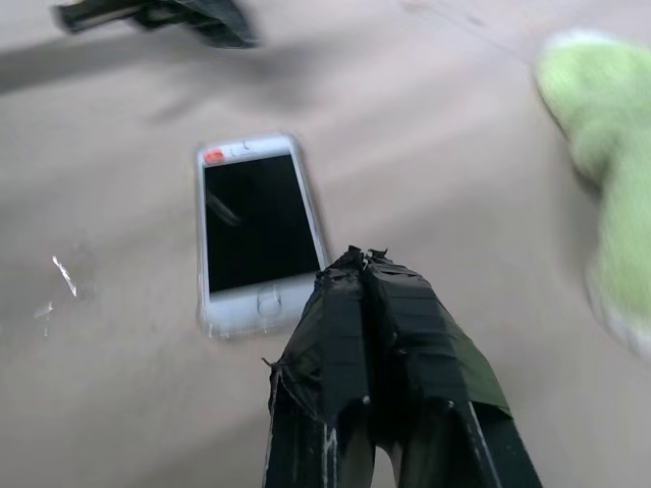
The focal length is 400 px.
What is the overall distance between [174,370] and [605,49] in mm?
367

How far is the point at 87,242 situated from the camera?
0.210 m

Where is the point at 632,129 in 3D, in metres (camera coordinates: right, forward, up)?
(0.172, 0.225, 0.064)

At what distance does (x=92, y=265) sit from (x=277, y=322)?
4.03 inches

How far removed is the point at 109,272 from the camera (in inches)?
7.82

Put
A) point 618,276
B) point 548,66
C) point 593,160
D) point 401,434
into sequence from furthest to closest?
point 548,66
point 593,160
point 618,276
point 401,434

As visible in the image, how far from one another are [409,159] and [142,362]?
0.180 meters

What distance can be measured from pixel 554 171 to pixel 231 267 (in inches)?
7.46

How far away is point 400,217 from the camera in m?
0.217

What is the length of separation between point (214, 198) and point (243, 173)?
2.4 centimetres

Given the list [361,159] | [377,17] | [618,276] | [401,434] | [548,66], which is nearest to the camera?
[401,434]

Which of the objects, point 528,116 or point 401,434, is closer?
point 401,434

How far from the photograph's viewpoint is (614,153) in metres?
0.205

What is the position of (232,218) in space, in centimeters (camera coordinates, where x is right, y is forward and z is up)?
(-5.0, 21.4, 1.4)

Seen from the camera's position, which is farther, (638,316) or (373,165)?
(373,165)

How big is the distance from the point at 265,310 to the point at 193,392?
0.045m

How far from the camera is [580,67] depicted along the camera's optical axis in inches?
11.51

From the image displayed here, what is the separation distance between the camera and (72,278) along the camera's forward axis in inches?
7.76

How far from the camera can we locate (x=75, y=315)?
0.608 ft

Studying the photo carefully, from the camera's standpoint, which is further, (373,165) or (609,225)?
(373,165)

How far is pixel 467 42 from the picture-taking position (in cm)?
32.4

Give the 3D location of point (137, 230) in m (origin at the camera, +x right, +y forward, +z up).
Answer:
(-0.101, 0.214, 0.007)

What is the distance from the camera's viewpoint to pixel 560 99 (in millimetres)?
270
